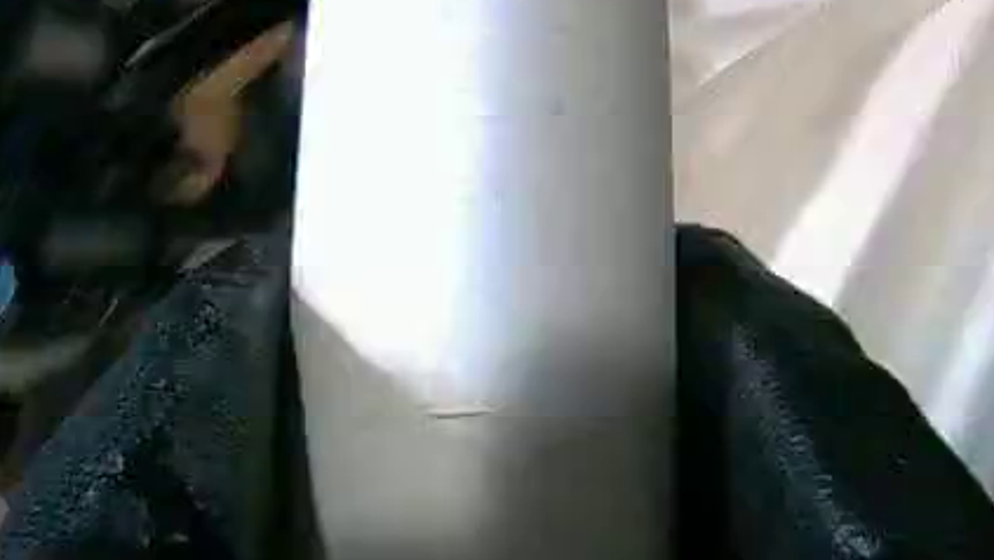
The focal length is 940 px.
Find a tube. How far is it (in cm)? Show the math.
Position in the image: (480, 100)
Edges: (299, 193), (668, 188)
Size in the image = √((668 − 299)² + (193 − 188)²) = 369 px
Physical size ≈ 3.6 cm
Distance from the camera = focal length × physical size / size in the image = 940 × 3.6 / 369 = 9.2 cm
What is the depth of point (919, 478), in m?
0.065
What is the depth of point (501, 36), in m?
0.087
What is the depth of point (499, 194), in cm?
8.4
